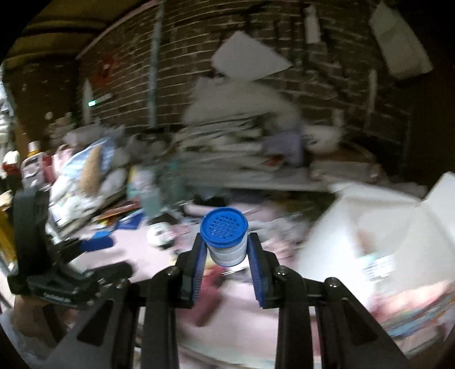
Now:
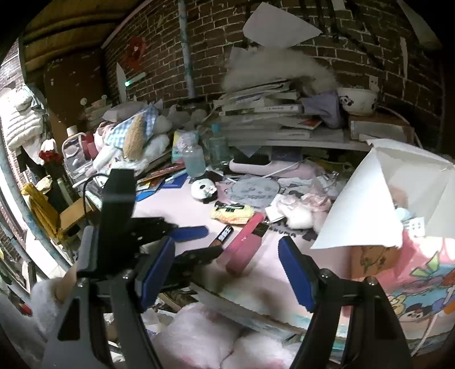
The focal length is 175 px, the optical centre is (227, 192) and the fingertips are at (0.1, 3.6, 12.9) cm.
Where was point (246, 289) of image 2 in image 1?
[210, 340]
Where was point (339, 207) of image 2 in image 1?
[306, 257]
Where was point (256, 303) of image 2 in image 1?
[223, 352]
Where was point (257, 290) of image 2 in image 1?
[221, 339]
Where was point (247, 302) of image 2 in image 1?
[213, 351]
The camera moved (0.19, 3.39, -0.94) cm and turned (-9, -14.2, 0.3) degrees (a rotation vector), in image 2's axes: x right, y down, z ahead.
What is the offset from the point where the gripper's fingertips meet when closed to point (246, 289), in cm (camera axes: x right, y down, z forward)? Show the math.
Same point in image 1: (210, 340)
Lens distortion: too large to triangulate
Depth ≈ 17.9 cm
Right of the camera ≈ 2.3 cm
Down from the camera ≈ 11.4 cm
Offset = (right, down, depth) - fingertips = (2.3, 11.4, 17.9) - (0.1, 3.6, 12.9) = (2.2, 7.8, 5.0) cm
Is that point where the fingertips would close? no
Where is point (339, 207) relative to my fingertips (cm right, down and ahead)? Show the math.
Same point in image 1: (306, 257)
Lens distortion: too large to triangulate
Depth ≈ 14.2 cm
Right of the camera ≈ 10.8 cm
Down from the camera ≈ 1.5 cm
Offset = (right, down, depth) - fingertips = (10.8, 1.5, 14.2) - (0.1, 3.6, 12.9) = (10.7, -2.1, 1.3) cm
Is that point where the fingertips would close? no
